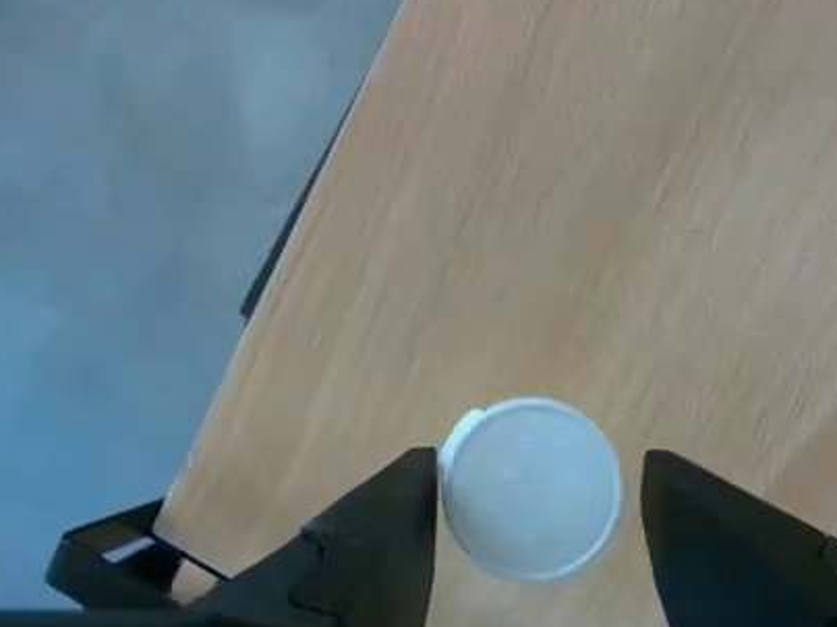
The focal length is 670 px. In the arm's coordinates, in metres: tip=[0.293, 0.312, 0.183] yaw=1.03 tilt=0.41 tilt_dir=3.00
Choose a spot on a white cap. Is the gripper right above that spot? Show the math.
White cap: pixel (531, 464)
Where the gripper would land: (553, 482)
Gap right in the picture ~ -0.002 m
Gap up in the picture ~ 0.005 m
Picture right, in the arm's axes = (cos(yaw), sin(yaw)) = (cos(1.03), sin(1.03)) = (0.515, 0.857)
Picture up, in the arm's axes = (-sin(yaw), cos(yaw)) = (-0.857, 0.515)
Move = gap right * picture right + gap up * picture up = -0.002 * (0.515, 0.857) + 0.005 * (-0.857, 0.515) = (-0.005, 0.001) m
Goal = tip + move = (0.293, 0.312) + (-0.005, 0.001) = (0.288, 0.313) m
Length of the move = sqrt((-0.005)**2 + 0.001**2) = 0.005 m
Lined up (within 0.02 m)? 0.005 < 0.02, so yes
